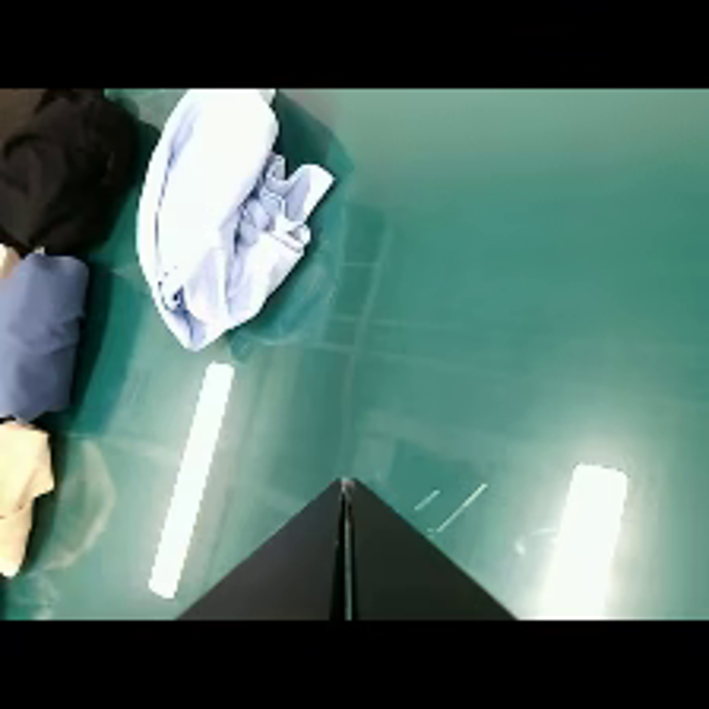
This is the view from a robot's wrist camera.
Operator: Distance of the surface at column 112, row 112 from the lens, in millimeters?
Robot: 807 mm
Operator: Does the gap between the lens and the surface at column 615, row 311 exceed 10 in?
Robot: yes
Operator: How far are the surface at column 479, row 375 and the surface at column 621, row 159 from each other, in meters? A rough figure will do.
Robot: 0.16 m
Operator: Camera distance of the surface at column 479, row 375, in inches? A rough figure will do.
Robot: 19 in
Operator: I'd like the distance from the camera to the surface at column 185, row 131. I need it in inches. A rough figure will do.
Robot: 25 in
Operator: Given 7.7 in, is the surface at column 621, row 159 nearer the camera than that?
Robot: no
